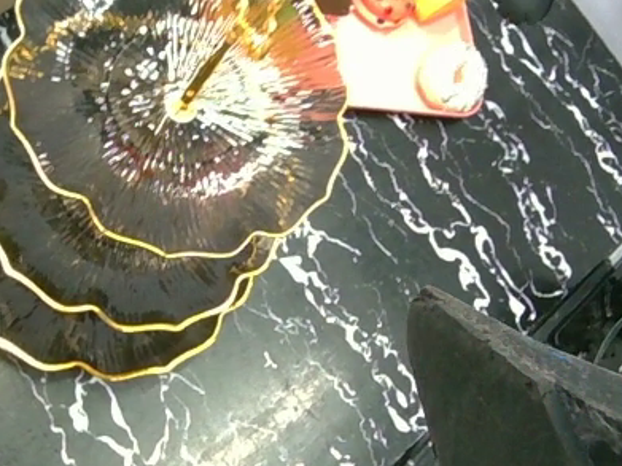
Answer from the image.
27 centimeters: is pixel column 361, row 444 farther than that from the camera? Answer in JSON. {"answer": true}
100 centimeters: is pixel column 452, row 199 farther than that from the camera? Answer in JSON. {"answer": false}
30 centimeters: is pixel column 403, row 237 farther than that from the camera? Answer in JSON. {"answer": true}
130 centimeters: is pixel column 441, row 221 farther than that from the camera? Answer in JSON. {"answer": false}
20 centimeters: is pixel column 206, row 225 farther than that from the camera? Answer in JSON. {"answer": true}
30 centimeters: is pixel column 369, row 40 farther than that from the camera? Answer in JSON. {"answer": true}
